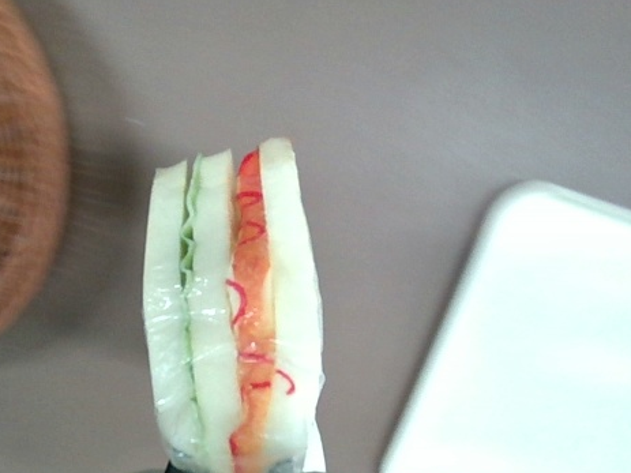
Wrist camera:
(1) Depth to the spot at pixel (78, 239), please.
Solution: 37.1 cm from the camera.
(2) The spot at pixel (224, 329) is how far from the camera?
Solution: I'd say 12.8 cm.
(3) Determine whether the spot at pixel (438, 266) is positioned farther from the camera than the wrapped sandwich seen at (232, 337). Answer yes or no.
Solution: yes
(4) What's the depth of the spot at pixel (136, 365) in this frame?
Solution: I'd estimate 39.0 cm.
